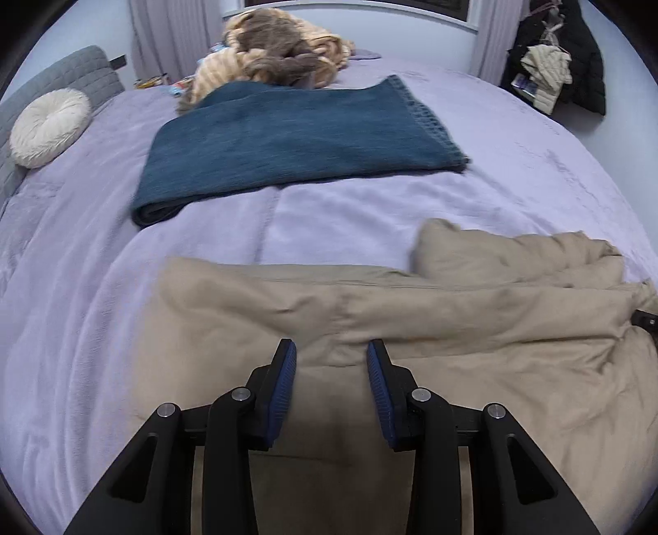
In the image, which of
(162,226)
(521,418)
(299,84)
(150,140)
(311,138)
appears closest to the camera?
(521,418)

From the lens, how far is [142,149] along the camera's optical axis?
30.0 cm

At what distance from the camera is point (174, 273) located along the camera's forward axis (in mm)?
149

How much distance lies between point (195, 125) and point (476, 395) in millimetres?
434

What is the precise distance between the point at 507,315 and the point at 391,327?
8.0 centimetres

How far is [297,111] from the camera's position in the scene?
11.96 inches

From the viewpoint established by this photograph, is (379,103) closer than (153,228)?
No

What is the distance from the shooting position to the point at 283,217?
235 mm

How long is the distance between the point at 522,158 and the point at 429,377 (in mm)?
487

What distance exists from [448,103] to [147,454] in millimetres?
709

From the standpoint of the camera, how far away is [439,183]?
0.265 metres

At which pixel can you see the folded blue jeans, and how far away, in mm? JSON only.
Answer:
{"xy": [287, 136], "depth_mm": 276}

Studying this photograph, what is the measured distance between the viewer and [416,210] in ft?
0.787

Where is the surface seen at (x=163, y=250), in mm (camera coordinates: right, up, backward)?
(-161, 29, -204)

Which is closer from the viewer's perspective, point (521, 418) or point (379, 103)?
point (521, 418)

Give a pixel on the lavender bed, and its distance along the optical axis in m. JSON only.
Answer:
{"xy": [370, 205], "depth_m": 0.242}

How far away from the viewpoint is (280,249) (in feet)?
0.708

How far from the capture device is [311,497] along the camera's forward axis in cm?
8.3

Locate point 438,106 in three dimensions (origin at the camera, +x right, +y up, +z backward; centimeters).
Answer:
(24.2, 38.7, -42.9)
